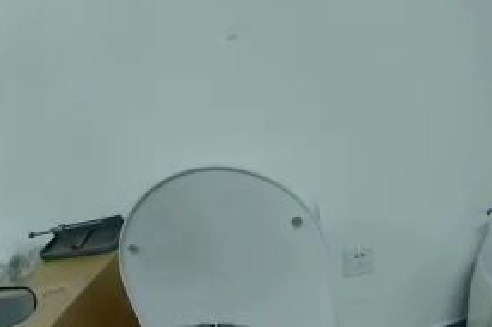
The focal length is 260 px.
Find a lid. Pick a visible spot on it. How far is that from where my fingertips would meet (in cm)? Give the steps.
Where the fingertips would meet: pixel (196, 314), depth ≈ 10.7 cm
Lid: pixel (219, 245), depth ≈ 41.1 cm
Ahead = object depth - fingertip depth = 41.1 - 10.7 = 30.4 cm
Right of the fingertips ≈ 1.8 cm
Down from the fingertips ≈ 3.1 cm
Distance = √(ahead² + right² + down²) = √(30.4² + 1.8² + 3.1²) = 30.6 cm
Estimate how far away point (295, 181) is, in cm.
58.8
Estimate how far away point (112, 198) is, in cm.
67.9
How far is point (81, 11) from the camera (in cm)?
52.6
